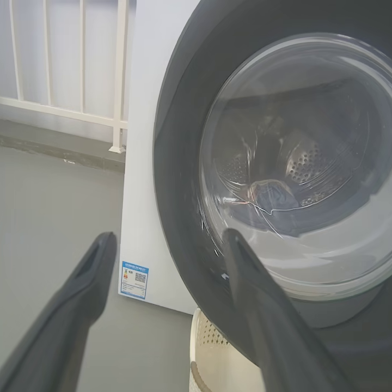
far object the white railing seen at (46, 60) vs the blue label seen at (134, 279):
white railing
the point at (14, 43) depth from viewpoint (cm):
103.9
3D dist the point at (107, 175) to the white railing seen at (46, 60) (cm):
55.1
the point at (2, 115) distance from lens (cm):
126.0
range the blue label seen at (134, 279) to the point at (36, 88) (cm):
101.8
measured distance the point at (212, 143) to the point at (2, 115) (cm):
132.3
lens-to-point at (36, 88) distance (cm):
112.8
